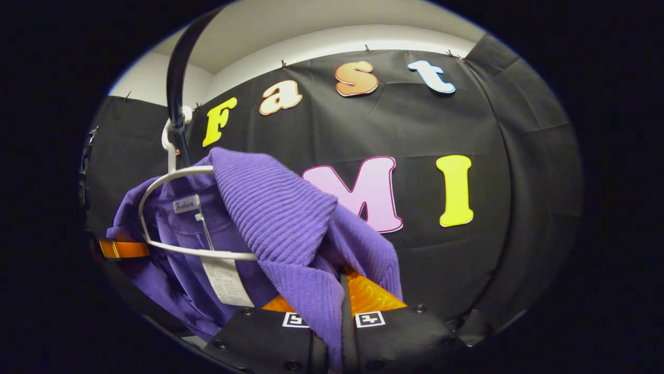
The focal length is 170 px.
Along the camera's viewing axis, point (231, 81) is 87.8 centimetres out.
The depth of point (292, 137) is 63.1 centimetres.
Comparing point (437, 225) with point (193, 236), the object at greater depth is point (437, 225).
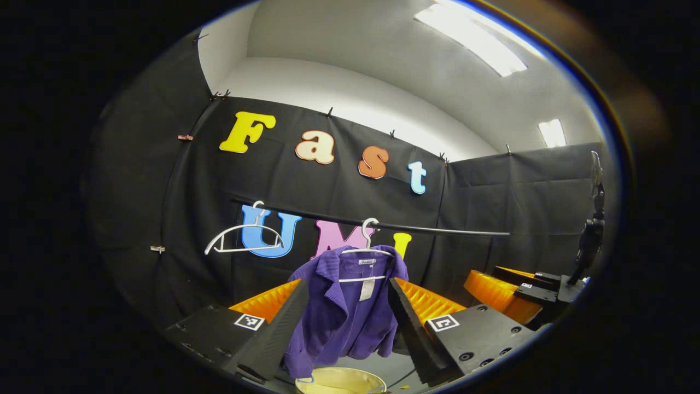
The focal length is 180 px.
Along the camera's viewing axis, point (205, 197) is 73.0 centimetres out.
The depth of point (428, 82) is 144.7 centimetres.
Comparing point (324, 253) with point (363, 112), the object at greater depth is point (363, 112).
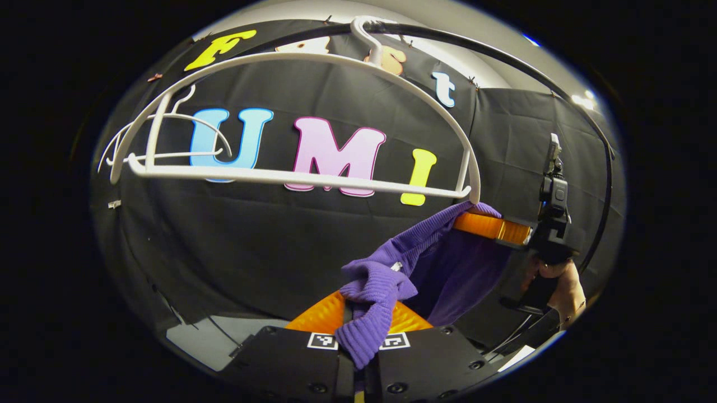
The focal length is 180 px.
Along the camera's viewing axis, point (361, 126) is 63.1 centimetres out.
The depth of point (306, 89) is 51.5 centimetres.
Comparing point (489, 249) with point (407, 224), the object at greater depth is point (407, 224).
